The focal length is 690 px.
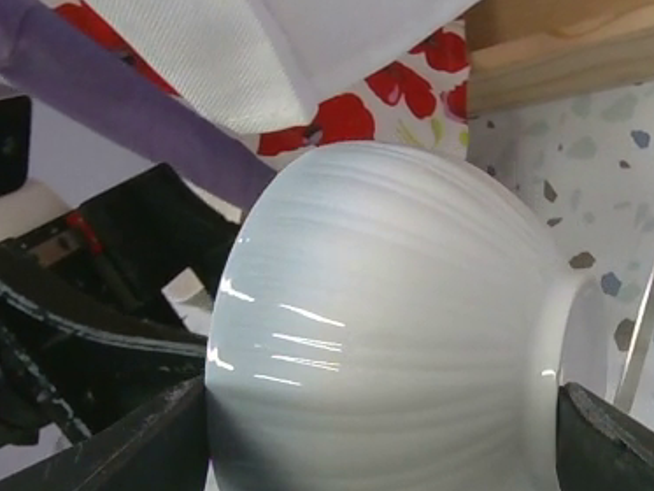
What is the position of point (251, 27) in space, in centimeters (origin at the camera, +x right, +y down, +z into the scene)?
(-1.8, -5.4, 18.1)

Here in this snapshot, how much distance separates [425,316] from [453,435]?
0.93 inches

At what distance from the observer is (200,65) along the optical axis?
7.42 inches

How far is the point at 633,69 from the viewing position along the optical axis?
0.408 m

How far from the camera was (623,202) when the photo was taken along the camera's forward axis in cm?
40.2

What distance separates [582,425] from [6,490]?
0.295 feet

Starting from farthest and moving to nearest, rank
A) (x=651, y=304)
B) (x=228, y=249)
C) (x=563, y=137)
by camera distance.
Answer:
(x=563, y=137), (x=228, y=249), (x=651, y=304)

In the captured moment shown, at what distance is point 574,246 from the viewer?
0.417 m

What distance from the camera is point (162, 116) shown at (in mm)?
424

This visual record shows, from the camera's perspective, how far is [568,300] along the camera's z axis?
0.138 metres

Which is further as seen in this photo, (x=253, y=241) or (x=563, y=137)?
(x=563, y=137)

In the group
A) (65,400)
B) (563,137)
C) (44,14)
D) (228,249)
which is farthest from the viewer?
(563,137)

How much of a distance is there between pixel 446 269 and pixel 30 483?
0.080 m

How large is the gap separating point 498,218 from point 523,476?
5.4 cm

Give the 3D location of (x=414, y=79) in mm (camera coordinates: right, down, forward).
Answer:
(50, -93, 399)

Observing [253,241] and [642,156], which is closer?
[253,241]

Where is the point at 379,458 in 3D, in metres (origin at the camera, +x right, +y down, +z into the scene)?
(0.010, 0.040, 0.128)

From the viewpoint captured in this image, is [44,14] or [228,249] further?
[44,14]

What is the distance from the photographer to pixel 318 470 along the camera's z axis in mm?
130

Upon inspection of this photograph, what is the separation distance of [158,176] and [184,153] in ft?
0.355

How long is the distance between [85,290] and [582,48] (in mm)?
303

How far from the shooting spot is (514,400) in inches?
5.19

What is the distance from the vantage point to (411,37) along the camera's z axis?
0.737 ft
